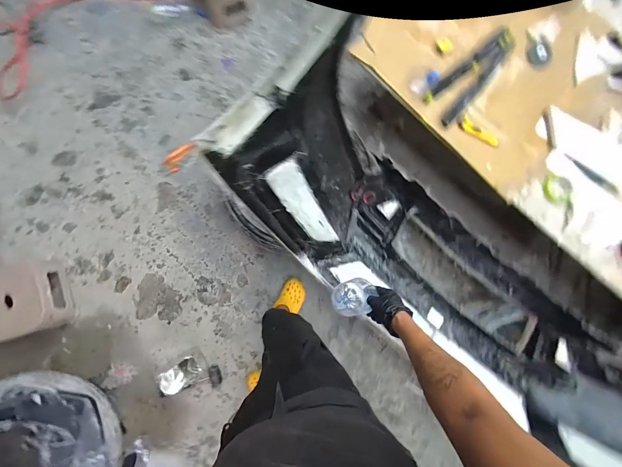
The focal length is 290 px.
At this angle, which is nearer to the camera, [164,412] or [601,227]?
[601,227]

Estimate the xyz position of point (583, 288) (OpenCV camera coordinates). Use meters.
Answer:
(1.491, 0.302, 1.610)

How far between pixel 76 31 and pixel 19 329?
4.234 feet

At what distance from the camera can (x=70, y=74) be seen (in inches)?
52.37

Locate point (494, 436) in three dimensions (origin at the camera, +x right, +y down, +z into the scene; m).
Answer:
(0.171, 0.190, 0.274)

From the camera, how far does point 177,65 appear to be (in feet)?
4.56

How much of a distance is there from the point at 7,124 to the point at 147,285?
0.90 metres

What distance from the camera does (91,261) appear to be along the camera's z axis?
1.25 metres

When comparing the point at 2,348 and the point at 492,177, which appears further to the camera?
the point at 2,348

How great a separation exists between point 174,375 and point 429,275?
1.25 meters

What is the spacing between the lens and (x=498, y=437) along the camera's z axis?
0.895 feet

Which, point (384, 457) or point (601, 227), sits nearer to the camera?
point (384, 457)

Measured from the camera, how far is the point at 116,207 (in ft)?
4.23

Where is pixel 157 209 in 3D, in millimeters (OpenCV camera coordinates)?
(-687, -109, 1314)

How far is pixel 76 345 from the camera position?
3.951 feet

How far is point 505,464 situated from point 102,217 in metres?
1.50

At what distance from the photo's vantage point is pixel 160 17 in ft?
4.42

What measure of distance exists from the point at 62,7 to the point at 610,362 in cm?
273.9

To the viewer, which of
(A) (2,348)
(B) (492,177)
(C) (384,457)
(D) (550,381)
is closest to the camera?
(C) (384,457)

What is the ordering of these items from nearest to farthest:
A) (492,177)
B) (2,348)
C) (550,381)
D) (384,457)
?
(384,457) < (492,177) < (550,381) < (2,348)

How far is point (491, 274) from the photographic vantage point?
125.2cm

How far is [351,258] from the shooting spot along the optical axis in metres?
1.16

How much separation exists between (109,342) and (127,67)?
122.7 cm
